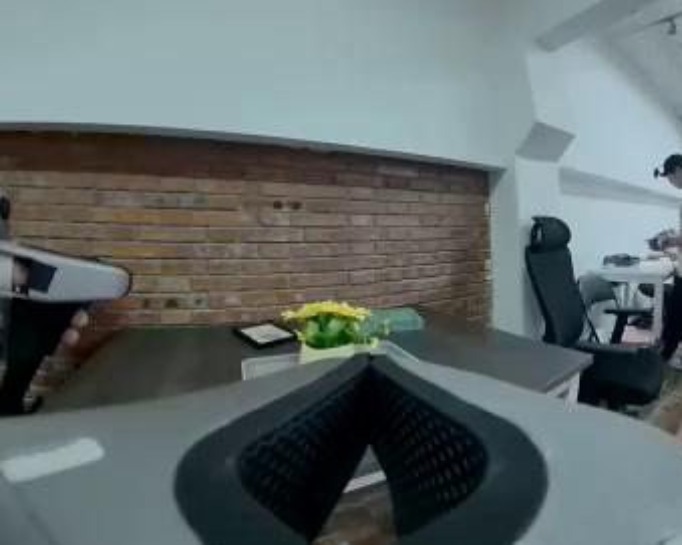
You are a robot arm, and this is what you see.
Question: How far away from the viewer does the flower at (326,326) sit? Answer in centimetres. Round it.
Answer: Maybe 64 cm.

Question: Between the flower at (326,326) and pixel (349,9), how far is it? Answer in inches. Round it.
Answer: Roughly 49 in.

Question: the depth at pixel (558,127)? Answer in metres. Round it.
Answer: Looks like 1.19 m.

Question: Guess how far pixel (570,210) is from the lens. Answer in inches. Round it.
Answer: Approximately 70 in.

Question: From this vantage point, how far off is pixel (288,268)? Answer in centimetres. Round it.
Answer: That's 117 cm.

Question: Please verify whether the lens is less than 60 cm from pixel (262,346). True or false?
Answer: False

